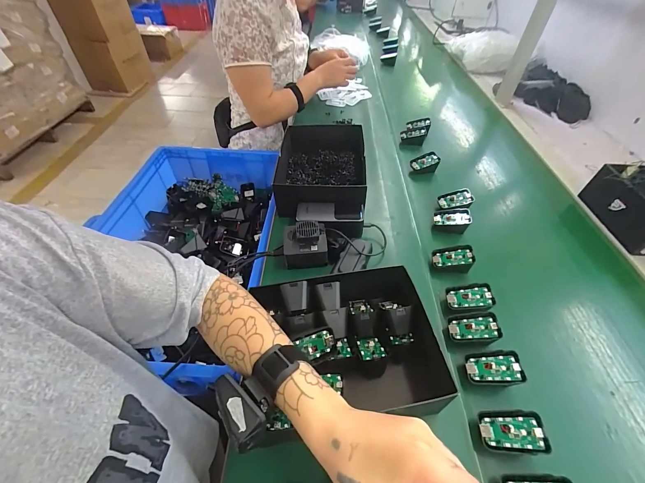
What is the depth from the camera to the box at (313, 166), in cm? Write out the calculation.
Opposite edges: (337, 124), (338, 218)
Physical span across the view ≈ 21.8 cm
Span in pixels = √((338 - 337)² + (218 - 124)²) = 94 px
Focal length ≈ 290 px
Depth = focal length × physical span / span in pixels = 290 × 21.8 / 94 = 67.3 cm
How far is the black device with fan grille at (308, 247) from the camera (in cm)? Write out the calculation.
Opposite edges: (305, 220), (305, 268)
Physical span across the view ≈ 8.8 cm
Span in pixels = 268 - 220 = 48 px
Depth = focal length × physical span / span in pixels = 290 × 8.8 / 48 = 53.2 cm
